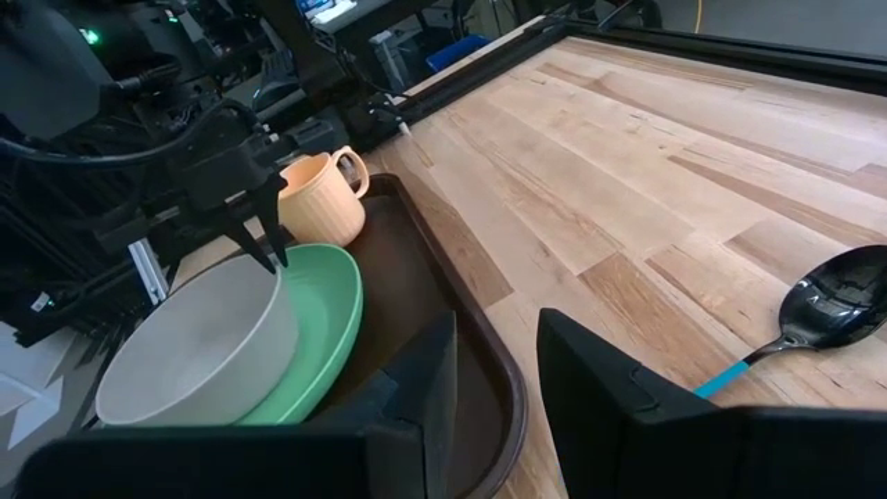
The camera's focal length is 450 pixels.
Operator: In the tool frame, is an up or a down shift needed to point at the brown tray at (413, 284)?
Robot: Down.
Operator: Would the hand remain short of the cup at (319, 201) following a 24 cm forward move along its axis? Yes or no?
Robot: Yes.
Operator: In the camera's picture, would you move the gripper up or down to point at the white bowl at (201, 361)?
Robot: Down.
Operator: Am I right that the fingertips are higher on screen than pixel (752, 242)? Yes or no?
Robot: No.
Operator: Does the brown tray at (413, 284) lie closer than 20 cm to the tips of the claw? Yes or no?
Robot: No.
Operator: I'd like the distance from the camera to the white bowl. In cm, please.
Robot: Approximately 42.6 cm.
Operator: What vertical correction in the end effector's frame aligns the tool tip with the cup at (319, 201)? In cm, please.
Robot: Down by 6.1 cm.
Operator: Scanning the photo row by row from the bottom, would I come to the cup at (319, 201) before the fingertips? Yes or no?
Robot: No.
